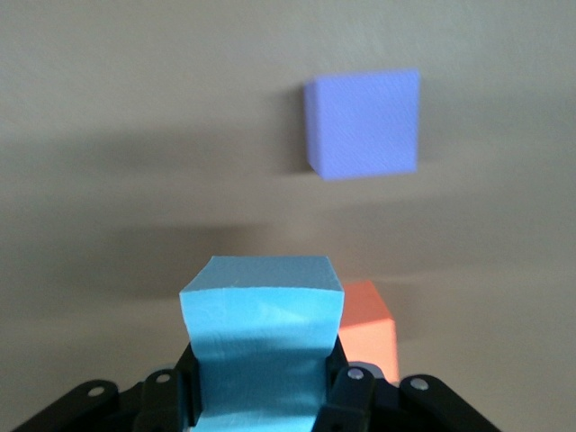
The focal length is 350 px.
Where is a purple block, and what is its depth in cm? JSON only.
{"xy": [361, 114], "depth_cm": 19.9}
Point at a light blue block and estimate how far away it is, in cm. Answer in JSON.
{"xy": [263, 315], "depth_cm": 12.3}
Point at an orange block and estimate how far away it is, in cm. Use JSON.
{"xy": [366, 333], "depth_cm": 25.8}
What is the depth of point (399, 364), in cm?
34.9
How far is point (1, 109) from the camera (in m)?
0.240
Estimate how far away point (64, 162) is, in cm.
25.5
